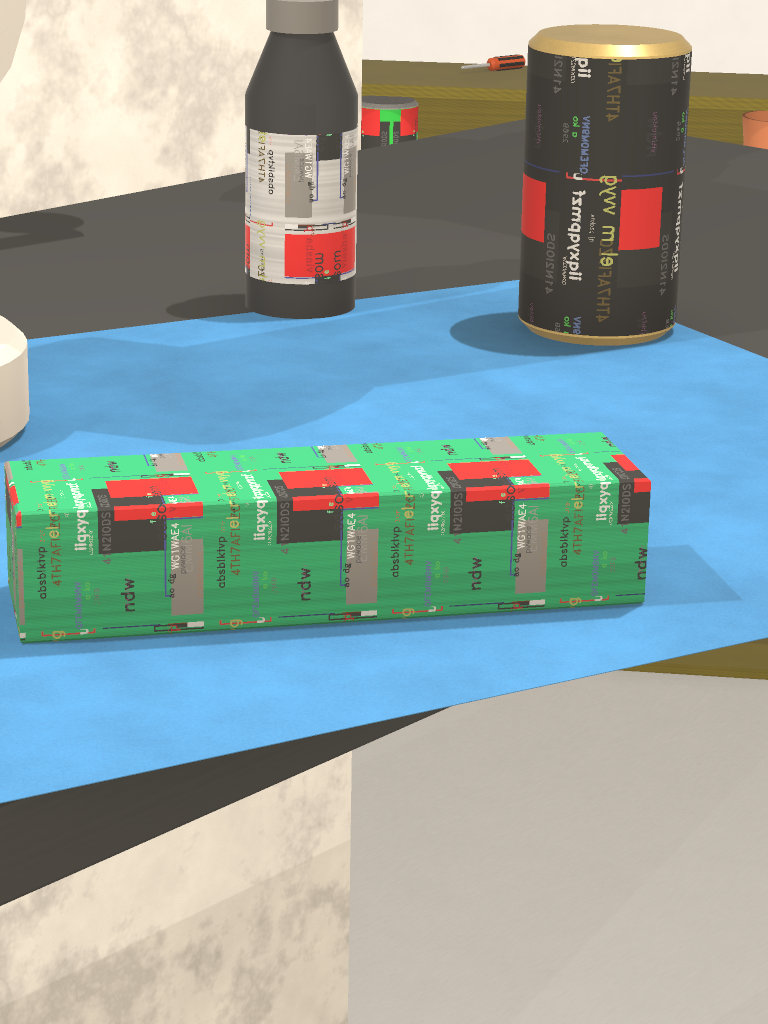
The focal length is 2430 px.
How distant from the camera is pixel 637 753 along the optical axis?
8.882 feet

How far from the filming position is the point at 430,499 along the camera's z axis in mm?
694

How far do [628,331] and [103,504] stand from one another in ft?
1.203

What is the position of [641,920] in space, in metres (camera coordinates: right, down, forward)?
(0.248, 0.394, 2.346)

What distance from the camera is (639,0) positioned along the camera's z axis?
10.772 feet

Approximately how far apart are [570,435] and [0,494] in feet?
0.636

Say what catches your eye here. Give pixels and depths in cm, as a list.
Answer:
- bottle (301, 167): 100.5 cm
- box (322, 535): 69.1 cm

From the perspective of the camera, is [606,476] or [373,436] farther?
[373,436]

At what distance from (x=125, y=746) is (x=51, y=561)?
7.7 centimetres

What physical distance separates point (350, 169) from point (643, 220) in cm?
12.8

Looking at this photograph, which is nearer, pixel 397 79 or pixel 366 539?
pixel 366 539

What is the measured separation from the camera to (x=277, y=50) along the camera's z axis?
1.000m

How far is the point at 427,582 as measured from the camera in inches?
27.66

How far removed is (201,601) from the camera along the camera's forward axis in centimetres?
68.9

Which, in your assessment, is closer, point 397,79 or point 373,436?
point 373,436

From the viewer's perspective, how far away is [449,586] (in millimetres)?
704

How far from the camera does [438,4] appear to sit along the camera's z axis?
331.8cm

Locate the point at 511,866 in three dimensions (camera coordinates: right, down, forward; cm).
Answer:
(12.8, 35.6, 244.7)
